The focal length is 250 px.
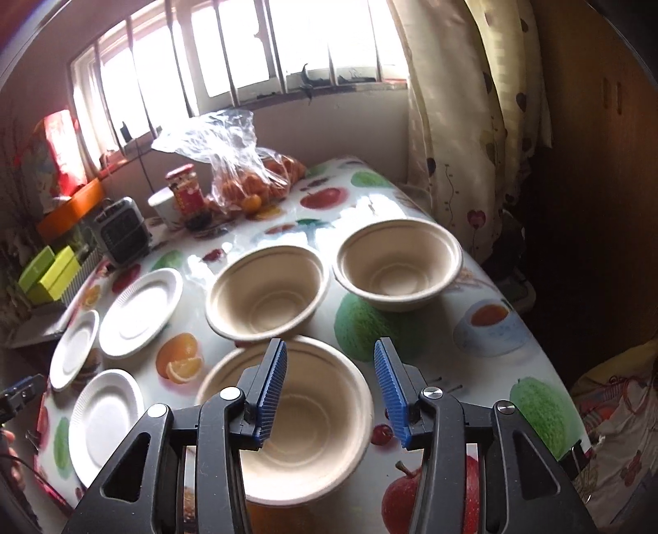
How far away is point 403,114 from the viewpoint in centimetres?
61.6

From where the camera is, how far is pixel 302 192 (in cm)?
52.3

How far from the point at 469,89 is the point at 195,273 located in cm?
61.3

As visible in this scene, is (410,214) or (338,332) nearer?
(338,332)

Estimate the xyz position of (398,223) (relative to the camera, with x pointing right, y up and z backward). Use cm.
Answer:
(8.2, 6.5, -28.5)

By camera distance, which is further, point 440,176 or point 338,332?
point 440,176

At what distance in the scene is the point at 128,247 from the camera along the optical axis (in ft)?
1.383

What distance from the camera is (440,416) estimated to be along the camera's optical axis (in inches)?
2.50

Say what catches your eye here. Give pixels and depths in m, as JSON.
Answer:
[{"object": "curtain", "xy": [456, 130], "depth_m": 0.402}]

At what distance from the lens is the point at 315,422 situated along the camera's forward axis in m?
0.175

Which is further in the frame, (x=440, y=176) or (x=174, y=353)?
(x=440, y=176)

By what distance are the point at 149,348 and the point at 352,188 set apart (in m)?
0.445

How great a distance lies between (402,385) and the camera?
0.268ft

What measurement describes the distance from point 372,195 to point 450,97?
0.916 feet

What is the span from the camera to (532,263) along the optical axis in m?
0.653

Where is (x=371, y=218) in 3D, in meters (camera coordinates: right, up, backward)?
(0.067, 0.095, -0.386)

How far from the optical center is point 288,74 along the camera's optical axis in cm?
56.4

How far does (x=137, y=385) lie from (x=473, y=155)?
26.21 inches
